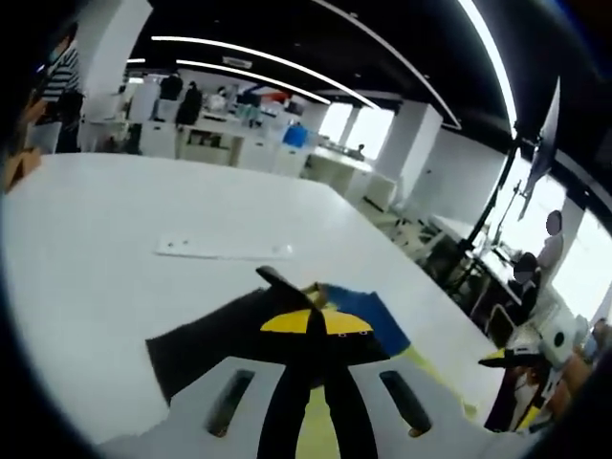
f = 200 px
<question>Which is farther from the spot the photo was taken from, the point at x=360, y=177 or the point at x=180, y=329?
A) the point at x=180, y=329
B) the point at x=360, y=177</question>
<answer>B) the point at x=360, y=177</answer>
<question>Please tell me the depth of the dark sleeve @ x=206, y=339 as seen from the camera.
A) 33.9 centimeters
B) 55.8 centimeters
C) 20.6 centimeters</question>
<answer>C) 20.6 centimeters</answer>
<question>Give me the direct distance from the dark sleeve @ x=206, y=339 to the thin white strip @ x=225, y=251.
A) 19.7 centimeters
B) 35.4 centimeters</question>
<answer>A) 19.7 centimeters</answer>
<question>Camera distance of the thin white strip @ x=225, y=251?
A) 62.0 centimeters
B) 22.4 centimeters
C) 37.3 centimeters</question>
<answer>C) 37.3 centimeters</answer>
